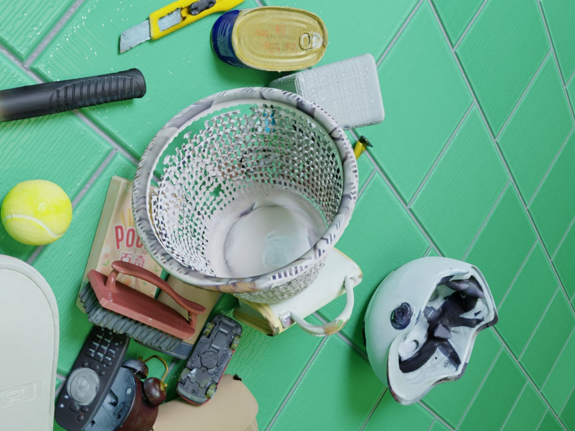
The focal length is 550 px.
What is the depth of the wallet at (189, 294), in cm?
70.3
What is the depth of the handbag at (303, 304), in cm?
73.0
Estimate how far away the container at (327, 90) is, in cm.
70.2
